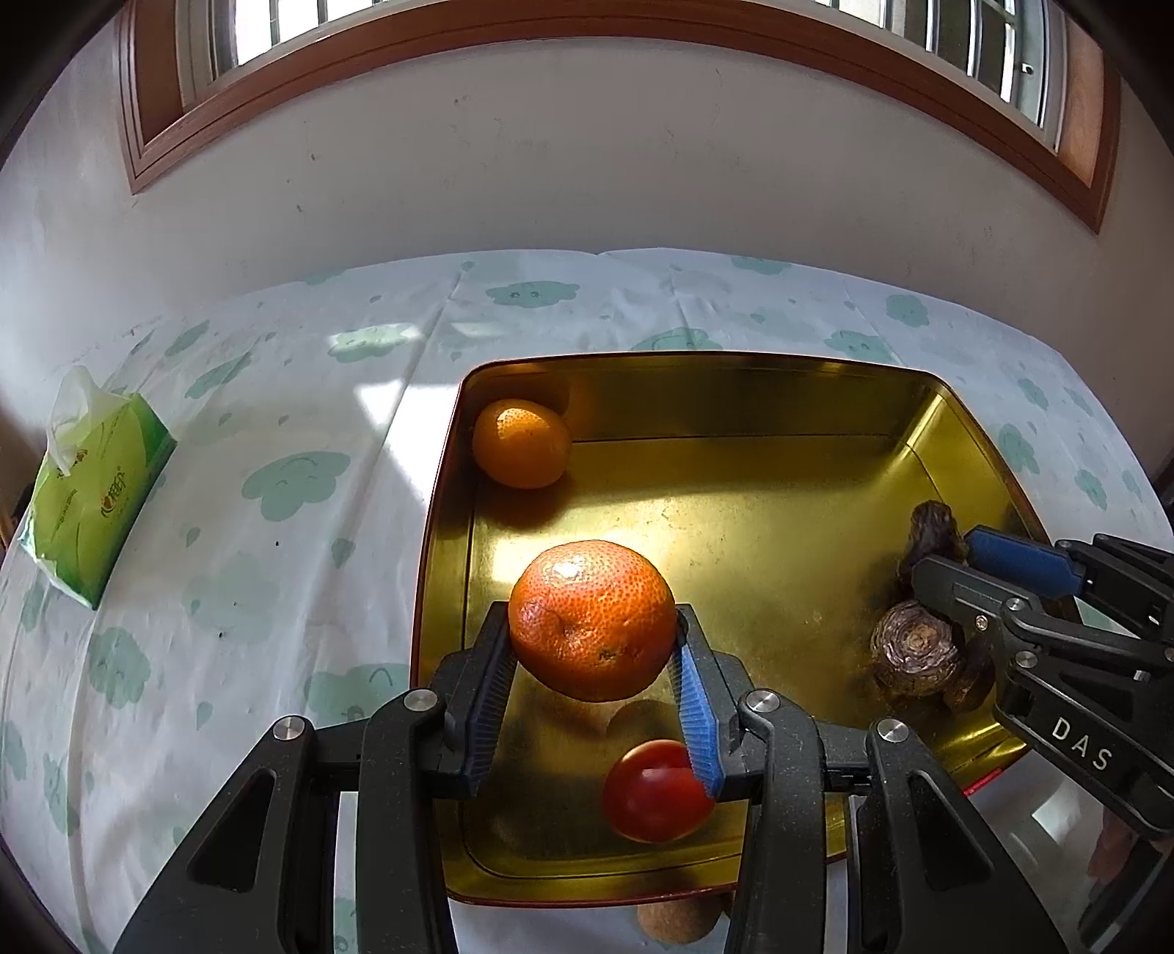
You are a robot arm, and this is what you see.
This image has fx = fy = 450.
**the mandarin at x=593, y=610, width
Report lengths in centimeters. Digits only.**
3.9

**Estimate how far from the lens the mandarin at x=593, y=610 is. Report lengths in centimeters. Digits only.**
9.7

